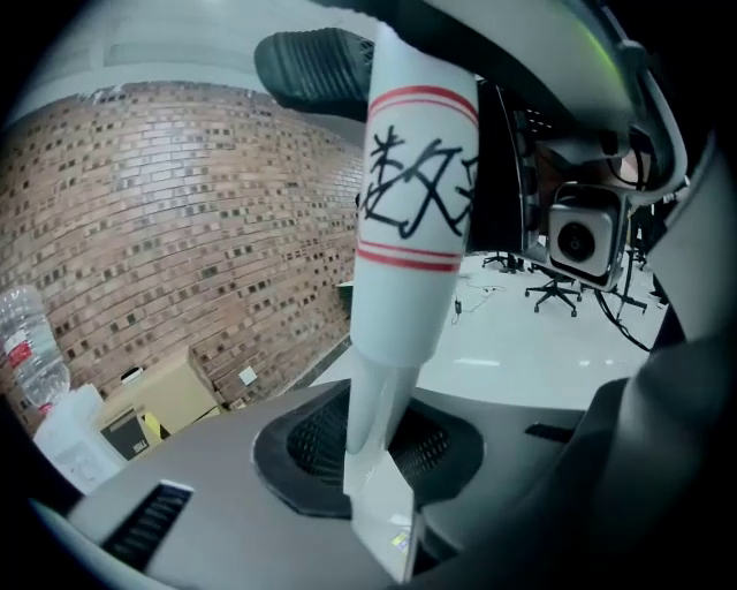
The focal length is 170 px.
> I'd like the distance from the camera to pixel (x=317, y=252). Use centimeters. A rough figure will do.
145 cm
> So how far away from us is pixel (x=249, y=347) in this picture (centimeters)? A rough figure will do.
97 cm
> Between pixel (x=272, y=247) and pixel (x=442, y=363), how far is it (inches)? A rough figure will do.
59 in
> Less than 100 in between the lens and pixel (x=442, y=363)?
yes
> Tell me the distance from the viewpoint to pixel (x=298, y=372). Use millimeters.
1252 mm
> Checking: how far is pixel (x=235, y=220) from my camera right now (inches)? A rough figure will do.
36 in
